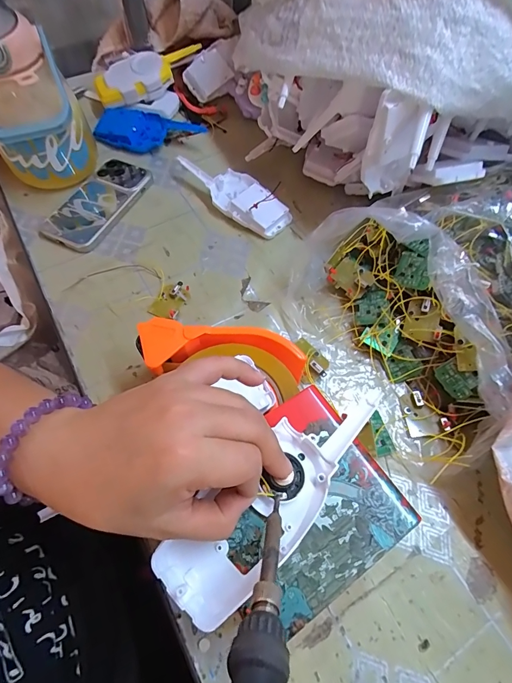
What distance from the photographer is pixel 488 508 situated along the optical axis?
0.31m

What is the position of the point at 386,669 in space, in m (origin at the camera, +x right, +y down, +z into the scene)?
(0.092, 0.233, 0.255)

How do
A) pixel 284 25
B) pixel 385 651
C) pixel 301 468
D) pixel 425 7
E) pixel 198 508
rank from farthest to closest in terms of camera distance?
pixel 284 25, pixel 425 7, pixel 385 651, pixel 301 468, pixel 198 508

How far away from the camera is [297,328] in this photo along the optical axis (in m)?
0.38

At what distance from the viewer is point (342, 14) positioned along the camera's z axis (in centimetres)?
32.1

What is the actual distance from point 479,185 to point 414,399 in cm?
23.2

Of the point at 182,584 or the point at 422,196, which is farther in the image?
the point at 422,196

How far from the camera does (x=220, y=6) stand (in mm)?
538

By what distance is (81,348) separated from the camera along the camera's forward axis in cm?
37.1

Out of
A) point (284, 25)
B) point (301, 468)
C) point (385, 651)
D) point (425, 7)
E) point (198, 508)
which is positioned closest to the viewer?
point (198, 508)

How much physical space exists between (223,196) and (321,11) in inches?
8.15

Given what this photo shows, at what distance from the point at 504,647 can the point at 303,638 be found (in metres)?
0.15

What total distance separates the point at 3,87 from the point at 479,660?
0.67 meters

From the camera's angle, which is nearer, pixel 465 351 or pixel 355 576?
pixel 355 576

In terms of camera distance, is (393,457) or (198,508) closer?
(198,508)

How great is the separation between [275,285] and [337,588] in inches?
11.45

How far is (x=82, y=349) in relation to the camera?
37.1 cm

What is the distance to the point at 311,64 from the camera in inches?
13.58

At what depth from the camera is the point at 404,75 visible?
29.8 cm

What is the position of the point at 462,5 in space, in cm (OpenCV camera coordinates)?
(15.9, -25.9, 27.8)

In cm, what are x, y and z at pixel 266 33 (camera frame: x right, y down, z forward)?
(1.1, -32.6, 38.1)

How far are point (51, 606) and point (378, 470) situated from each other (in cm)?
23.6

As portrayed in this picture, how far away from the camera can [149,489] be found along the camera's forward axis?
162mm
